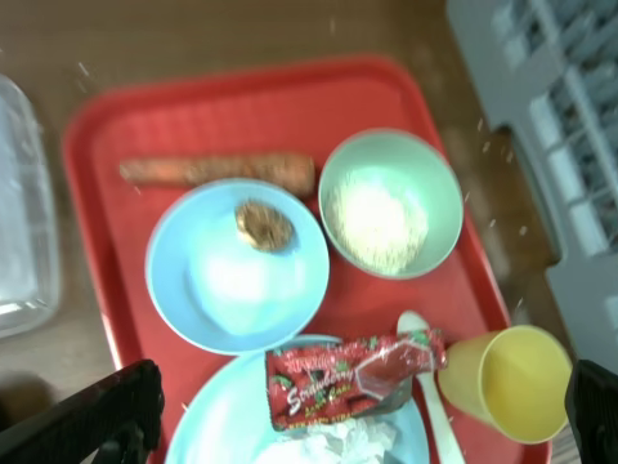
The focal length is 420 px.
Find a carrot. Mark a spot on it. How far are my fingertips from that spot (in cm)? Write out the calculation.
Where the fingertips would meet: at (363, 380), depth ~ 9.5 cm
Carrot: at (285, 169), depth ~ 32.0 cm
Ahead = object depth - fingertip depth = 32.0 - 9.5 = 22.5 cm
Right of the fingertips ~ -6.2 cm
Down from the fingertips ~ -8.2 cm
Straight-line distance = sqrt(ahead**2 + right**2 + down**2) = sqrt(22.5**2 + (-6.2)**2 + (-8.2)**2) = 24.7 cm
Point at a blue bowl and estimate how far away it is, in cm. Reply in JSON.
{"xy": [236, 295], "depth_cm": 31.9}
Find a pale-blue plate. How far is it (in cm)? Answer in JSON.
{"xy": [225, 432], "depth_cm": 29.8}
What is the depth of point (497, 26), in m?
0.39
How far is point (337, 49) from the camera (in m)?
0.41
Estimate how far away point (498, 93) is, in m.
0.41
